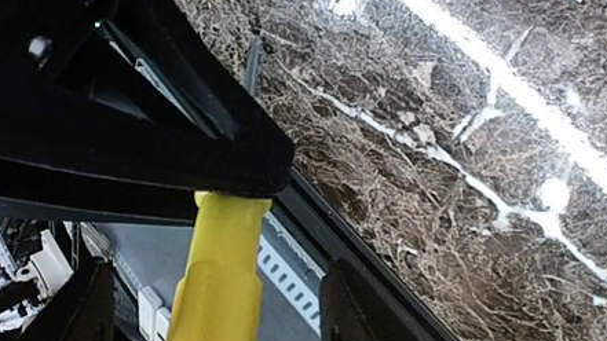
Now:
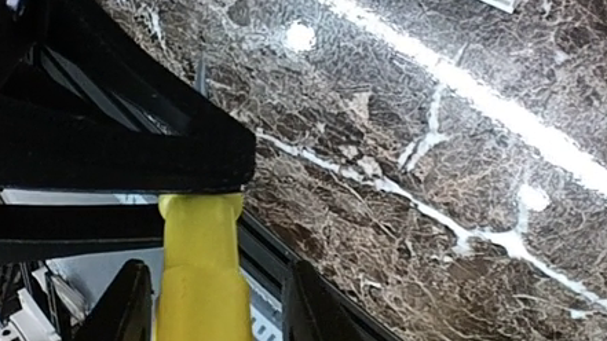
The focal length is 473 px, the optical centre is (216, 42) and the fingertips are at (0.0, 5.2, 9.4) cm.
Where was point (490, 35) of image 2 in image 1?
[555, 20]
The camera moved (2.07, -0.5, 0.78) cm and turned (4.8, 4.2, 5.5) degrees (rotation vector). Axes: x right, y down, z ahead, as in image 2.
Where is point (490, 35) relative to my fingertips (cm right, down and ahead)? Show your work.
Match in image 1: (555, 20)
Lens distortion: too large to triangulate
Depth ≈ 17.0 cm
Right of the camera ≈ 11.1 cm
Down from the camera ≈ -0.3 cm
From the fingertips = (right, down, depth) - fingertips = (11.1, -0.3, 17.0) - (0.0, 5.2, 9.4) = (11.1, -5.5, 7.6) cm
Between the fingers? no
